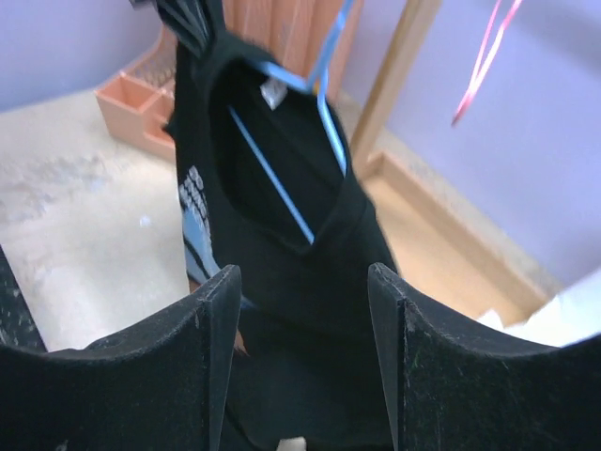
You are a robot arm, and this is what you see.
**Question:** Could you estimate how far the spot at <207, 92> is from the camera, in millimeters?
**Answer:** 260 mm

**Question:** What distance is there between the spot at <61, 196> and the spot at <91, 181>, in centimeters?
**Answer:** 4.9 cm

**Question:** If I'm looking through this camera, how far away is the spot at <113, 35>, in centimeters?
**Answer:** 69.7 cm

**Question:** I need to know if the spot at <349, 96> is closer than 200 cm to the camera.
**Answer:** yes

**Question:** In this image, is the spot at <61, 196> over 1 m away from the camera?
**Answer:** no

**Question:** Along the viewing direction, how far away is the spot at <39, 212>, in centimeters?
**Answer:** 55.1 cm

